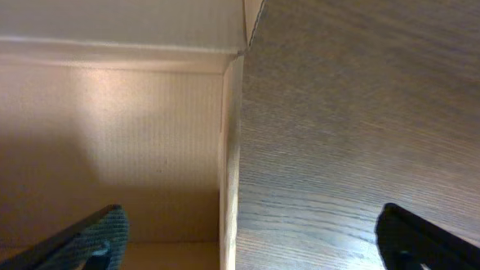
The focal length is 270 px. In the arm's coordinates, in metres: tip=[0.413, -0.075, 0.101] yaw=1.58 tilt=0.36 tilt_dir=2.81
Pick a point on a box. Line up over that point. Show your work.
Box: at (120, 47)
Where the gripper would land: (236, 150)
Error right in the picture ≈ -0.051 m
Error up in the picture ≈ 0.061 m
Picture right, in the arm's axes = (cos(yaw), sin(yaw)) = (cos(1.58), sin(1.58)) = (-0.009, 1.000)
Picture up, in the arm's axes = (-sin(yaw), cos(yaw)) = (-1.000, -0.009)
Move = error right × picture right + error up × picture up = -0.051 × (-0.009, 1.000) + 0.061 × (-1.000, -0.009) = (-0.061, -0.052) m
New position = tip + move = (0.413, -0.075) + (-0.061, -0.052) = (0.352, -0.127) m
Length of the move = √((-0.061)² + (-0.052)²) = 0.080 m
Lined up already (within 0.02 m)? 0.080 ≥ 0.02, so no
